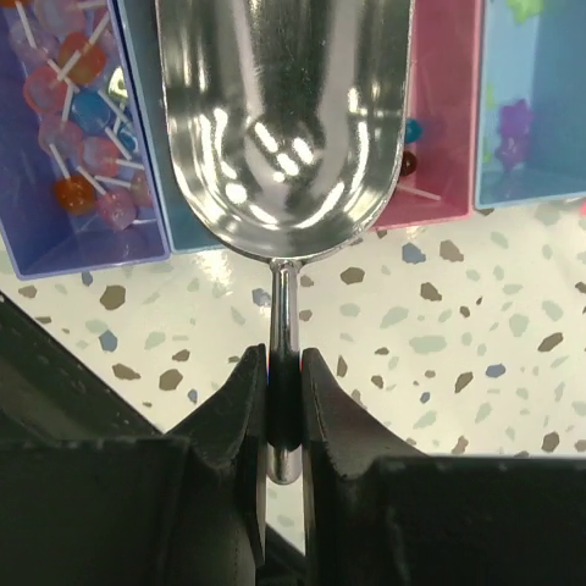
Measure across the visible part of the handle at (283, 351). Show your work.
Real size ≈ 6.0 cm
Opposite edges: (283, 260), (284, 483)
Size in pixels = √((284 − 283)² + (483 − 260)²) = 223 px
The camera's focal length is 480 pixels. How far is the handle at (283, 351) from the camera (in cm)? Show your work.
Distance from the camera = focal length × real size / size in pixels = 480 × 6.0 / 223 = 12.9 cm
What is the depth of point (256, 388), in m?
0.108
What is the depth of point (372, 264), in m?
0.318
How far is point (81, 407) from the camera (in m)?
0.332
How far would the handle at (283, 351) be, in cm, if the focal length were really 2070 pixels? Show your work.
Distance from the camera = focal length × real size / size in pixels = 2070 × 6.0 / 223 = 55.7 cm
